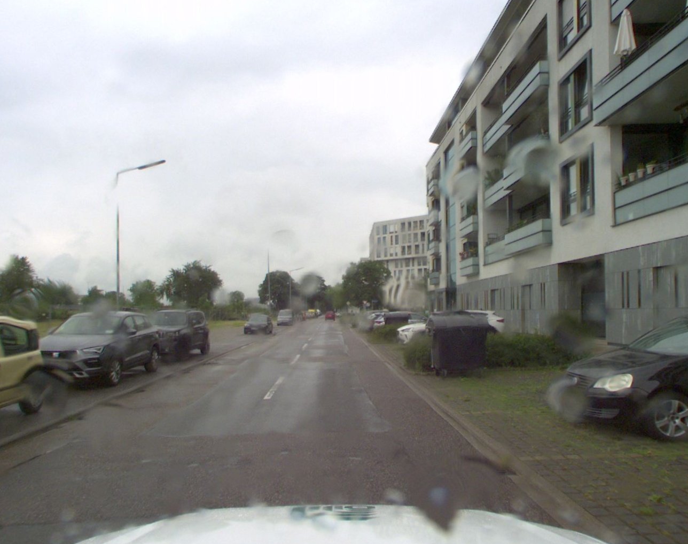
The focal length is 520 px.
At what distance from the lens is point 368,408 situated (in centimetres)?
838

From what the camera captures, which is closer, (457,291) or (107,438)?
(107,438)

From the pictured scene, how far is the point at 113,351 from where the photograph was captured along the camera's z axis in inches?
427

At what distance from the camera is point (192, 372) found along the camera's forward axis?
1430cm

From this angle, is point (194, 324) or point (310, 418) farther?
point (194, 324)

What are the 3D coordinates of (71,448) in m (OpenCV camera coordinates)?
(-3.34, 2.14, 6.09)

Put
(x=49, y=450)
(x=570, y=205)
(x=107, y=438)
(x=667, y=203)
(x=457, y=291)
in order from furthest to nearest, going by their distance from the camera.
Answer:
1. (x=457, y=291)
2. (x=570, y=205)
3. (x=667, y=203)
4. (x=107, y=438)
5. (x=49, y=450)

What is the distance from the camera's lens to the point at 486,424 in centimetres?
737

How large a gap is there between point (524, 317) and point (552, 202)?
6.44 m

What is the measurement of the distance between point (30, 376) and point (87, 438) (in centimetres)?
195

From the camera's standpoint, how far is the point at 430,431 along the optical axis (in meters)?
6.97

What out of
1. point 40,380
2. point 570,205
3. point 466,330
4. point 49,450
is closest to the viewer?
point 49,450

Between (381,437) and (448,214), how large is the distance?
40812mm

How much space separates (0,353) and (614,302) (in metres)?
18.3

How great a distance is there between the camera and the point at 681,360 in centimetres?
600

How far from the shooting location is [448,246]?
45.5 m

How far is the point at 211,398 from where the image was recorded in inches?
384

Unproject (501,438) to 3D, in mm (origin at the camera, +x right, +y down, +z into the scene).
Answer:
(1991, 2097, 6519)

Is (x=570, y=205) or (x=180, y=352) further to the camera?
(x=570, y=205)

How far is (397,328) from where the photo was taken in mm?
25982

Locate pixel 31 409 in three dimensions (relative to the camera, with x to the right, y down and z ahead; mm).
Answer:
(-4971, 2157, 7914)

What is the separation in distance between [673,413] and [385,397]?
4.88 meters

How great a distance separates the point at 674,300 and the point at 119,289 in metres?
22.6
